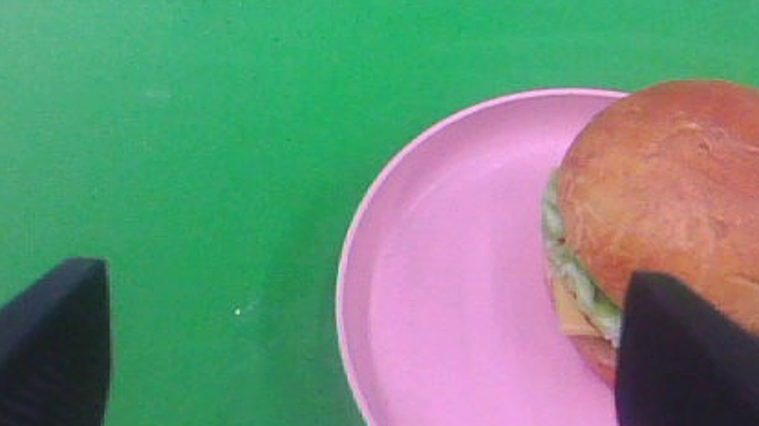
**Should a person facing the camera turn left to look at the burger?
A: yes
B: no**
A

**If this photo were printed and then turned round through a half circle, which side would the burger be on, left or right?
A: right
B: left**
B

